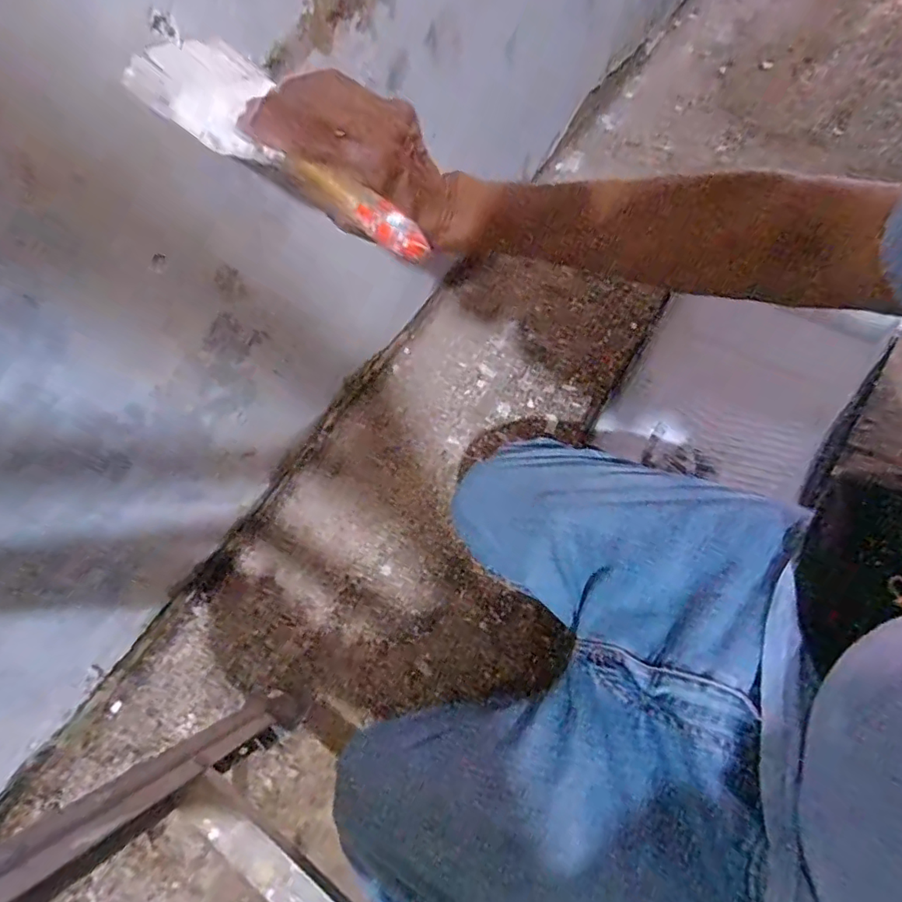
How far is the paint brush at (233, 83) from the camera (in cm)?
31.0
